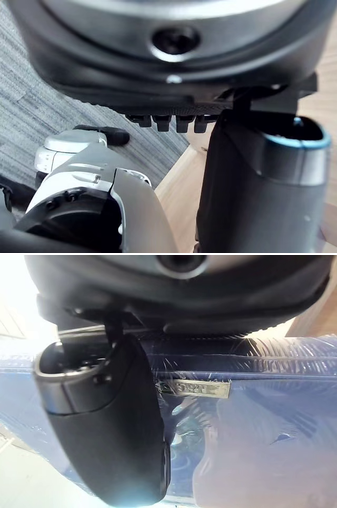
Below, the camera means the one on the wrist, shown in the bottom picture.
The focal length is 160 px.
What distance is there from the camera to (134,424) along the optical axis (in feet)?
0.190

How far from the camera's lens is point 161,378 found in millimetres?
85

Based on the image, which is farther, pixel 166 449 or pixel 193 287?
pixel 166 449

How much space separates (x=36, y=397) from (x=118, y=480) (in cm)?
8.7

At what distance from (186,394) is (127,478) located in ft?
0.161

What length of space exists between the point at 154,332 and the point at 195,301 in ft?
0.129

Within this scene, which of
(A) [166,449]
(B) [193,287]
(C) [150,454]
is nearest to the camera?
(B) [193,287]

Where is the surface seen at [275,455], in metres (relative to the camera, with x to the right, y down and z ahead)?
(0.068, 0.047, 0.103)

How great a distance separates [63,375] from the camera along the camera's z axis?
0.146ft

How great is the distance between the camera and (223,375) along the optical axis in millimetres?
81

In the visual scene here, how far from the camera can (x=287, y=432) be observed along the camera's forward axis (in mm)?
88

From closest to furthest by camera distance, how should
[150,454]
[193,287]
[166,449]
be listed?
[193,287] < [150,454] < [166,449]

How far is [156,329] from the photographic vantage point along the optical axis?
6.7 cm

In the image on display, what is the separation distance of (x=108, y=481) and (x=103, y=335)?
59 mm

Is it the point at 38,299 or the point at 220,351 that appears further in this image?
the point at 220,351

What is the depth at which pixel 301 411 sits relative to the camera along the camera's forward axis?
78mm

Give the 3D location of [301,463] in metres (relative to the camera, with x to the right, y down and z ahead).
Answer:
(0.089, 0.055, 0.107)

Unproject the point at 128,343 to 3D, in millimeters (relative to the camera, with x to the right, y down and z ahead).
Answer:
(-15, -14, 54)

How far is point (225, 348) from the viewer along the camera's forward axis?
3.45 inches

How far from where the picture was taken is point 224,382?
8.3 cm

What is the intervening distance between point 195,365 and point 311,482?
0.140m

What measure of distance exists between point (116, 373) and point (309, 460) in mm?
133

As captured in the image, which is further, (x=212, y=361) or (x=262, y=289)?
(x=212, y=361)
